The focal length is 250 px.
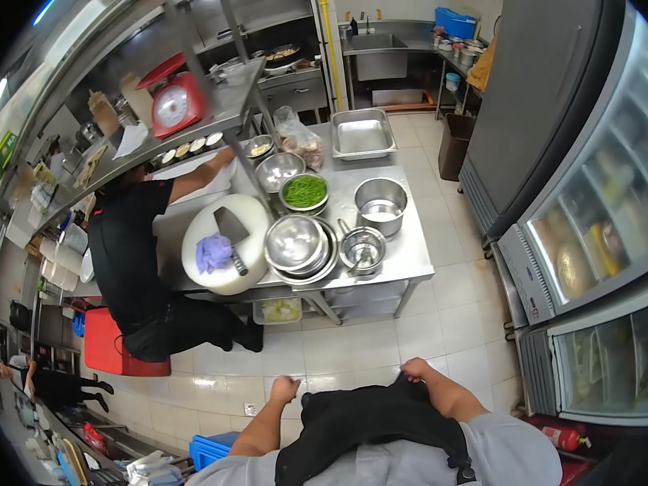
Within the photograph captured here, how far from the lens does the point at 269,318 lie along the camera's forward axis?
4.623 ft

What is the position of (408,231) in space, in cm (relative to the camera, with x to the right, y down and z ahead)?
(28.6, -4.0, 81.7)

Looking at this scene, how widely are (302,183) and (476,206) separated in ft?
3.84

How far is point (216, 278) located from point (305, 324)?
0.91m

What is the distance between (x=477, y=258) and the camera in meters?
1.46

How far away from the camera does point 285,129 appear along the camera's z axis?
910mm

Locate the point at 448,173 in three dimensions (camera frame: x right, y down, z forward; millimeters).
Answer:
(946, -547, 1693)

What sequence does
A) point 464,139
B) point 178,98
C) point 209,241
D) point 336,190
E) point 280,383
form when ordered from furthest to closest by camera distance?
point 464,139
point 336,190
point 209,241
point 280,383
point 178,98

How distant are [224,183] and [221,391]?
1396mm

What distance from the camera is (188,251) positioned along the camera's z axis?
783 mm

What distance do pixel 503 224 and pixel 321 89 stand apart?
1700 millimetres

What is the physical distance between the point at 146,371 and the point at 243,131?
1781 millimetres

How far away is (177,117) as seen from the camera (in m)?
0.46

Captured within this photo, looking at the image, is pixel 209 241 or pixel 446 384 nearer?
pixel 446 384

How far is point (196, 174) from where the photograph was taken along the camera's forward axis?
81.6 centimetres

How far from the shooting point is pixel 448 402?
1.361 ft

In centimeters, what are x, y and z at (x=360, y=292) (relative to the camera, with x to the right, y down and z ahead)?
(17.5, 24.0, 119.1)

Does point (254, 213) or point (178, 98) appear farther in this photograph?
point (254, 213)

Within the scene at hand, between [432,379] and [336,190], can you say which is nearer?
[432,379]

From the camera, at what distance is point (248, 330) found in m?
1.47

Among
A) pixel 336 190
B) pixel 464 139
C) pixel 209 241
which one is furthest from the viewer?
pixel 464 139

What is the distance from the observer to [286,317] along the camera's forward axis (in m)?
1.36

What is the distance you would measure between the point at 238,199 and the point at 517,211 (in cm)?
134.3
